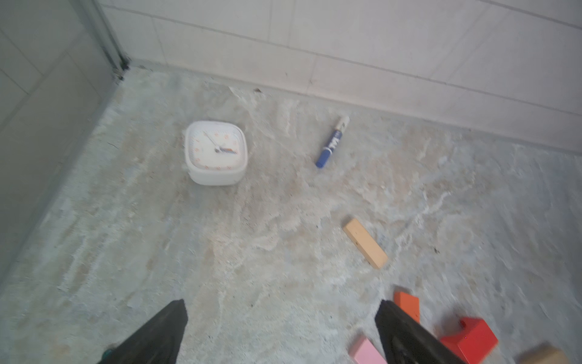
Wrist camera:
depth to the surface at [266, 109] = 41.2 cm
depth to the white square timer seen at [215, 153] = 31.7 cm
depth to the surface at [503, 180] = 43.6 cm
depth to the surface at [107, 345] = 23.4 cm
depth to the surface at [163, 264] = 27.6 cm
